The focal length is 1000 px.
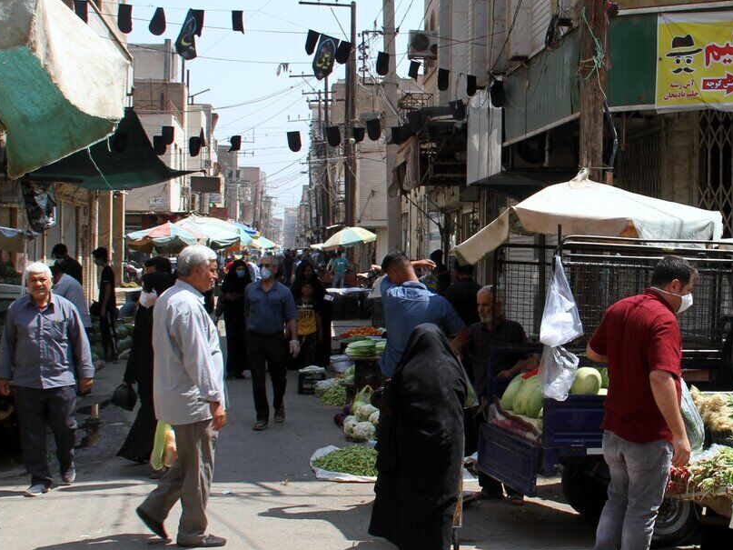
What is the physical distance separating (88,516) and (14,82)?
3.22 metres

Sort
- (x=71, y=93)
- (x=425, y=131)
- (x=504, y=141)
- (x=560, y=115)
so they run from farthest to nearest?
1. (x=425, y=131)
2. (x=504, y=141)
3. (x=560, y=115)
4. (x=71, y=93)

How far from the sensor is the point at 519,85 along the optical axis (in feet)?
54.6

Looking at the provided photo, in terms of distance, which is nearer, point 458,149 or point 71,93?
point 71,93

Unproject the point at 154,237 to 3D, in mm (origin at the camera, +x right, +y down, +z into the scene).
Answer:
(-4368, -768, 20627)

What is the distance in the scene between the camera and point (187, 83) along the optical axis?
204 ft

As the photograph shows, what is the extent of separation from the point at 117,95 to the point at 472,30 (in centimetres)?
1637

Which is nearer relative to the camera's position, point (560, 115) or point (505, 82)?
point (560, 115)

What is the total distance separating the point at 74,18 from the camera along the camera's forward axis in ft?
17.6

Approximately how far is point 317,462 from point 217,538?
9.18 ft

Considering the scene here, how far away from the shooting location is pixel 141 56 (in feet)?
199

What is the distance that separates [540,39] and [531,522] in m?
11.0

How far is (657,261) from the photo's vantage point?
803cm

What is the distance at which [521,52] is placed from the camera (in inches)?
711

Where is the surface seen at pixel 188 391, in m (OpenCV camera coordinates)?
(-1.12, 0.73, 6.29)

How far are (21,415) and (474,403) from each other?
12.1 feet

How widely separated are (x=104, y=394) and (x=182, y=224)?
863cm

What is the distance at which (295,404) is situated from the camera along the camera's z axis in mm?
13424

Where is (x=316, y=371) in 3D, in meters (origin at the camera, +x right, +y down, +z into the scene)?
(-0.73, 1.41, 14.60)

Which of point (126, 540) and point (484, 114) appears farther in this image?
point (484, 114)

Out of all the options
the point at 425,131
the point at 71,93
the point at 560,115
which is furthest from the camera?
the point at 425,131

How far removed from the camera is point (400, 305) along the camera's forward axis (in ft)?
25.2

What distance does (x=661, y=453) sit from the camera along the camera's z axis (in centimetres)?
536
